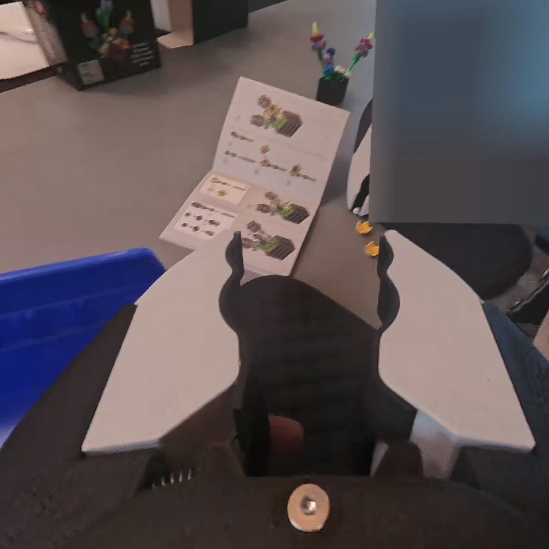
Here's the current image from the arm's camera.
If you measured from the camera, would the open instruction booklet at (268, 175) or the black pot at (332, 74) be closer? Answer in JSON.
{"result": "open instruction booklet"}
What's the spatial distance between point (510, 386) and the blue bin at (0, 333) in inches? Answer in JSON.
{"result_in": 9.2}
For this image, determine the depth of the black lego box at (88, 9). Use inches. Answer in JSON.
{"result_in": 15.3}
